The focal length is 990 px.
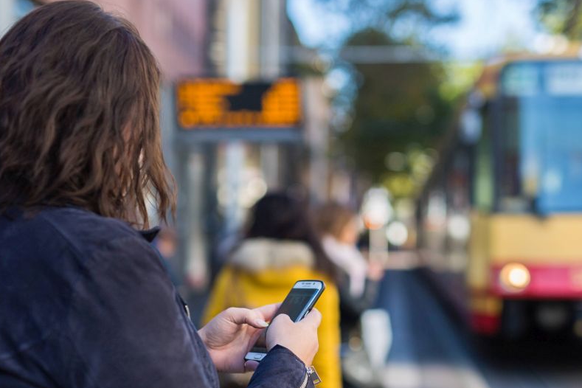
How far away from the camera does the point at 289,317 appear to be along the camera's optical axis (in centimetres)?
171

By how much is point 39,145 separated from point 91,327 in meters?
0.29

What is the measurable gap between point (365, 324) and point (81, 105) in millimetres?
4025

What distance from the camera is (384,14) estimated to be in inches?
1127

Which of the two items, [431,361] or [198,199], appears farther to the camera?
[198,199]

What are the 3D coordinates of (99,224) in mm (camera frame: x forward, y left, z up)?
(1365, 261, -42)

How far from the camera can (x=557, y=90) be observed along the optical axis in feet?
31.2

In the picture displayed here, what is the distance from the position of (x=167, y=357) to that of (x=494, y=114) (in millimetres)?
8636

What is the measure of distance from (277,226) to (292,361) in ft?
8.61

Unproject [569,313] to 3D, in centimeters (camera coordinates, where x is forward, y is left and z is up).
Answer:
(939, -268, -115)

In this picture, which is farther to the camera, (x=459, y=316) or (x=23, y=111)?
(x=459, y=316)

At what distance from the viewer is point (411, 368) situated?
10.5 m

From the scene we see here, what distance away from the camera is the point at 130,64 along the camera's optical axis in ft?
4.96

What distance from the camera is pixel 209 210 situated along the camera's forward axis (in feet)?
97.2

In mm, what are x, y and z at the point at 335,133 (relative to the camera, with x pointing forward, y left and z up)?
(38022, -1697, 2295)

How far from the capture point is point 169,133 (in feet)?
66.4

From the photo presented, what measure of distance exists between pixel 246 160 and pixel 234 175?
1937 centimetres

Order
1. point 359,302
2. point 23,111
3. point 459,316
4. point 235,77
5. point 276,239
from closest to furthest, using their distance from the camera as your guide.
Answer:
point 23,111
point 276,239
point 359,302
point 459,316
point 235,77

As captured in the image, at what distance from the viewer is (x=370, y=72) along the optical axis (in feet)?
107

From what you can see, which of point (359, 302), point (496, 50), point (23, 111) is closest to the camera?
point (23, 111)

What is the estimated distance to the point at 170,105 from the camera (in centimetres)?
2100

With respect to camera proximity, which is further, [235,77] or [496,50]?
[496,50]

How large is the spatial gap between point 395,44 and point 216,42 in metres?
8.34
